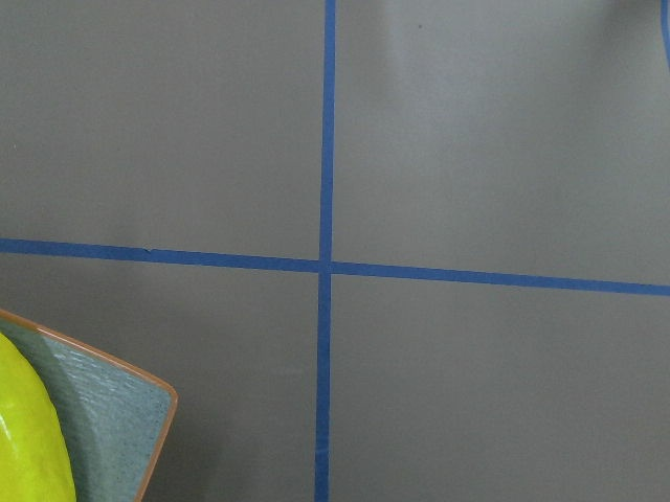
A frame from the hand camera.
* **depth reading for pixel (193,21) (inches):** 16.6
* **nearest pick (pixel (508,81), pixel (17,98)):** pixel (17,98)
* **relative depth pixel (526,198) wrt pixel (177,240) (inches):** 3.3
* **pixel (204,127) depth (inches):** 15.7
